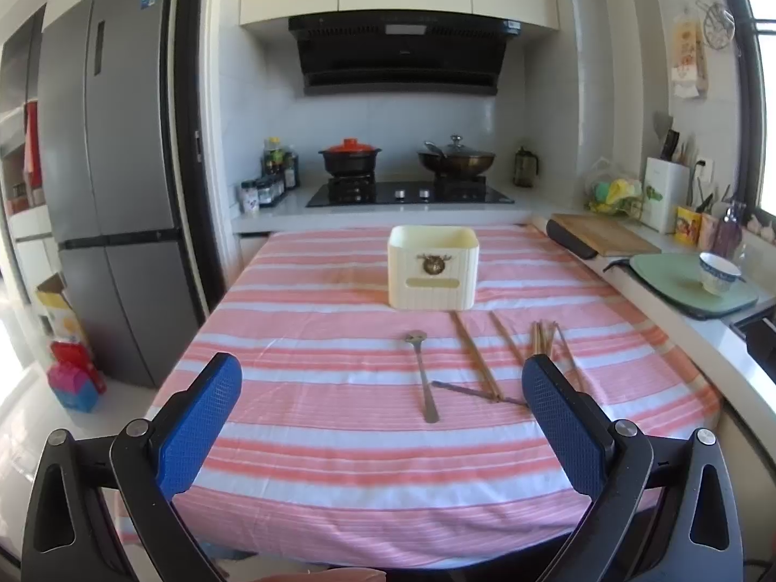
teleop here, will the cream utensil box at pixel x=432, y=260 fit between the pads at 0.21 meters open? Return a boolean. True
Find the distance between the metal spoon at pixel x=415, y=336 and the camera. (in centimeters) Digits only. 53.0
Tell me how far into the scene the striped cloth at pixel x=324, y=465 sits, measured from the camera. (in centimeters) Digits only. 30.5
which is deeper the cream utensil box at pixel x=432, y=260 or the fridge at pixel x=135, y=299 fridge
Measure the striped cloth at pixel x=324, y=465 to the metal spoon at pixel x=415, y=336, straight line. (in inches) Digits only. 10.7
